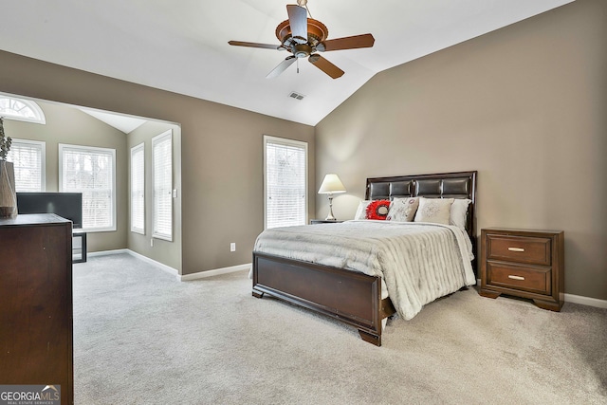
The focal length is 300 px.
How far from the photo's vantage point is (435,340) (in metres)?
2.30

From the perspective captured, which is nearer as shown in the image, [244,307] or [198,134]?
[244,307]

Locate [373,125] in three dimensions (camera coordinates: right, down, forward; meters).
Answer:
(1.12, -1.23, 4.88)

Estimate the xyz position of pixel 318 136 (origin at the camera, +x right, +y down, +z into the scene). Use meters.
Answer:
(0.28, -1.26, 5.78)

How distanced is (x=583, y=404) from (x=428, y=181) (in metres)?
2.93

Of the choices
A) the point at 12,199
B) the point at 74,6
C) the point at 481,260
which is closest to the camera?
the point at 12,199

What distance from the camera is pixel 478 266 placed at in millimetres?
3787

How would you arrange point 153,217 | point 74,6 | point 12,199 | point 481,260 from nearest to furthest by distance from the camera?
point 12,199
point 74,6
point 481,260
point 153,217

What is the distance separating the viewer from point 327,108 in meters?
5.40

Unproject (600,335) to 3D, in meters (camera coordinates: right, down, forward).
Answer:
(2.28, 1.02, 2.34)

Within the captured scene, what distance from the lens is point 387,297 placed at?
2.30m

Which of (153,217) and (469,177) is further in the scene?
(153,217)

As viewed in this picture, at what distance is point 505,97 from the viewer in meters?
3.55

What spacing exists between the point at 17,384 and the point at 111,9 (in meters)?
3.05

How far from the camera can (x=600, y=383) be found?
173 centimetres

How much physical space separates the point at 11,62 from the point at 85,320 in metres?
2.57

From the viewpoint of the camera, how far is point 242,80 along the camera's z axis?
416 cm

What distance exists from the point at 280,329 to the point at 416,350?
106 centimetres

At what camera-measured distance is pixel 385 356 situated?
2068 mm

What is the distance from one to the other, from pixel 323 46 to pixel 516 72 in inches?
95.9

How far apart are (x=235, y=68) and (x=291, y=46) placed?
1667 millimetres

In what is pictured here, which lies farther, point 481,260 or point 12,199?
point 481,260

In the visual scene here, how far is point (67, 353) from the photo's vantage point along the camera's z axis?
4.34 feet
